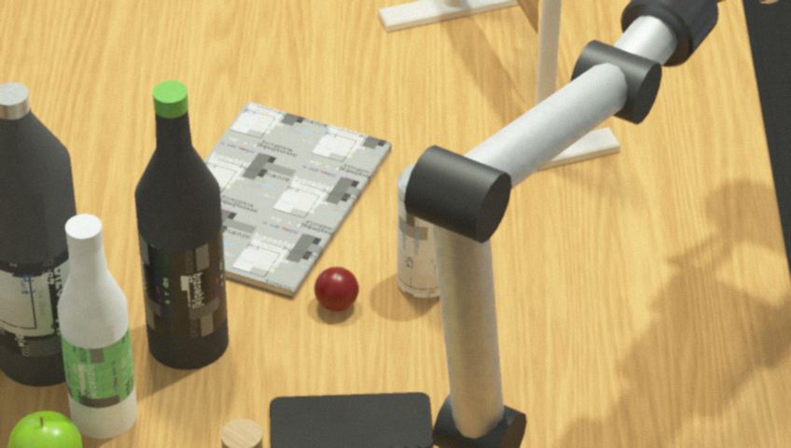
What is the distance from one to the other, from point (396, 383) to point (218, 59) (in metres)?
0.511

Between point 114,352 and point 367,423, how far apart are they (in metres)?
0.240

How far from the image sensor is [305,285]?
2.285 metres

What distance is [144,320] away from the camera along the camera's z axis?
88.52 inches

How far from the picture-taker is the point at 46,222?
205.5 cm

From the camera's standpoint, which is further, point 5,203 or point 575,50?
point 575,50

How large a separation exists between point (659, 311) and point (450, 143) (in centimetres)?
31.1

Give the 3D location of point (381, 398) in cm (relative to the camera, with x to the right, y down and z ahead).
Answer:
(-1.2, 15.8, 216.5)

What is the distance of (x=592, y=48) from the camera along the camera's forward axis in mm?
1983

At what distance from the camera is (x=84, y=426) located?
2.132m

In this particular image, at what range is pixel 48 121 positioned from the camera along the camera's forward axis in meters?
2.462

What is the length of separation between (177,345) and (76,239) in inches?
8.70

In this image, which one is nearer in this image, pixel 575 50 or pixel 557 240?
pixel 557 240

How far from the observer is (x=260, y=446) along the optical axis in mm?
1724

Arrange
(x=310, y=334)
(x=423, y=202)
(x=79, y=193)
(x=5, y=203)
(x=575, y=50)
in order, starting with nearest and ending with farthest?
1. (x=423, y=202)
2. (x=5, y=203)
3. (x=310, y=334)
4. (x=79, y=193)
5. (x=575, y=50)

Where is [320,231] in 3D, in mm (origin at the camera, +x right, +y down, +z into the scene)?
(-73, 8, 2325)

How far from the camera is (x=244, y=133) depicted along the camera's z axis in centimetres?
243.4

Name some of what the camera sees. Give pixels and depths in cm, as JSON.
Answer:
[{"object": "bottle", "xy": [95, 337], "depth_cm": 205.1}, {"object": "ball", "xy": [336, 288], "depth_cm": 222.9}]
